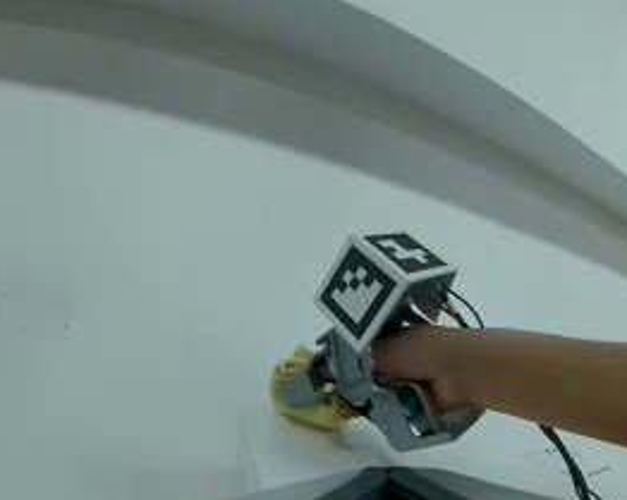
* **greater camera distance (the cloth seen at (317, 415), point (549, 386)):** cloth seen at (317, 415)
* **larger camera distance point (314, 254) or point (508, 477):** point (314, 254)
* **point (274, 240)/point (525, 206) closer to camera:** point (274, 240)
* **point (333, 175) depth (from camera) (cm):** 59
